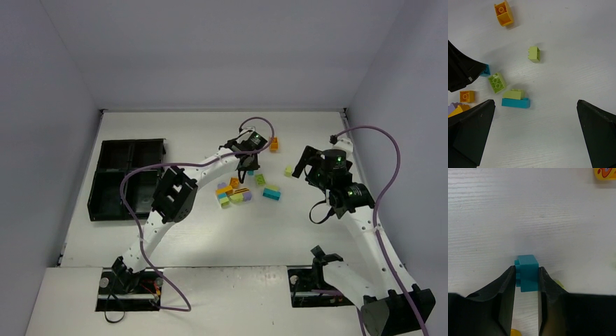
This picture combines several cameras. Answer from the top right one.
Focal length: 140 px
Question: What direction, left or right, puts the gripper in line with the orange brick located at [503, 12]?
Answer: left

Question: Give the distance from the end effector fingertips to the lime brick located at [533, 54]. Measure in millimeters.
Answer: 196

